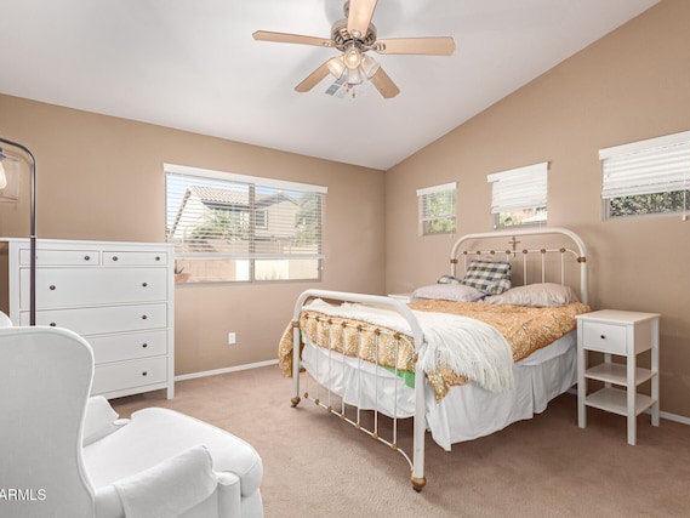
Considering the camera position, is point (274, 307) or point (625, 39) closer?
point (625, 39)

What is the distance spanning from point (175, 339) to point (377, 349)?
2.40 m

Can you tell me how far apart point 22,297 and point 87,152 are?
4.45 feet

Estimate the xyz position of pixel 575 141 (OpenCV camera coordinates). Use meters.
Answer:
(2.04, -1.04, 3.40)

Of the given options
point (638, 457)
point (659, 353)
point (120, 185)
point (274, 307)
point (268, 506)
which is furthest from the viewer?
point (274, 307)

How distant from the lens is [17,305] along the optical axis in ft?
8.72

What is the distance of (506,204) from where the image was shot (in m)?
3.92

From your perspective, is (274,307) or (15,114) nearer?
(15,114)

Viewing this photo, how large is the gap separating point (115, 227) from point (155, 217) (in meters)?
0.35

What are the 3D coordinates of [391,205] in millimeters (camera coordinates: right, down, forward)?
(634, -735, 5311)

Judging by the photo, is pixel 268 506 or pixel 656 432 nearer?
pixel 268 506

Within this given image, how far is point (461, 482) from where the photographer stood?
2.04 m

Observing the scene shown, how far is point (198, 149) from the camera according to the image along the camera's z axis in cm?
389

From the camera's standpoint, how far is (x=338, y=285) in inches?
193

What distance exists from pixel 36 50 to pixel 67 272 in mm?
1519

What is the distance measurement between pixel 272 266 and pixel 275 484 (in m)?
2.69

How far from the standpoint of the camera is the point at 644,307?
2.98 meters

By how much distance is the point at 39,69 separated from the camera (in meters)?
2.79

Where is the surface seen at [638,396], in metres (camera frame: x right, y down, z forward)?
(2.06, 0.96, 2.70)

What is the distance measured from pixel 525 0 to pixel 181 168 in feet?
10.5

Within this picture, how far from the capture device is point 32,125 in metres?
3.10

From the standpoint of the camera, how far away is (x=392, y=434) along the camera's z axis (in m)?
2.53

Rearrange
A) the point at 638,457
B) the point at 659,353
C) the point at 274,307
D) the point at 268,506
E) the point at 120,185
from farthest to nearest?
the point at 274,307 > the point at 120,185 > the point at 659,353 > the point at 638,457 > the point at 268,506
